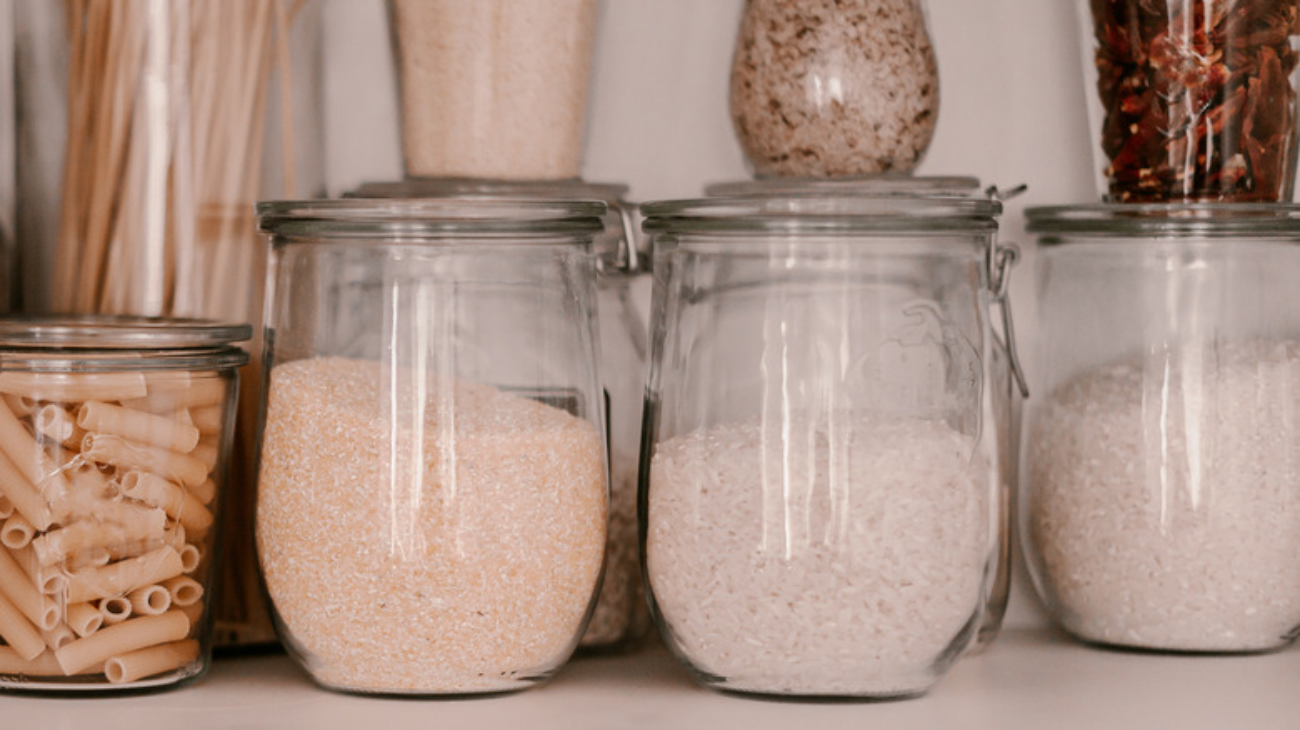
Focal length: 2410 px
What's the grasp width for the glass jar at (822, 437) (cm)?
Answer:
Close to 10.4 cm.
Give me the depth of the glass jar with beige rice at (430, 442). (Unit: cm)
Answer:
Around 70.1 cm.
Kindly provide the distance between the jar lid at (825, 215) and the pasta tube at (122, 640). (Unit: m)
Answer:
Approximately 0.243 m.
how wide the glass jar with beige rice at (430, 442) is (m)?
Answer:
Close to 0.101 m.
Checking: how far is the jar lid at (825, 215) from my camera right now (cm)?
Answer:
About 71.7 cm from the camera.
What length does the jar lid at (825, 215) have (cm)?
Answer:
10.7 cm or so.
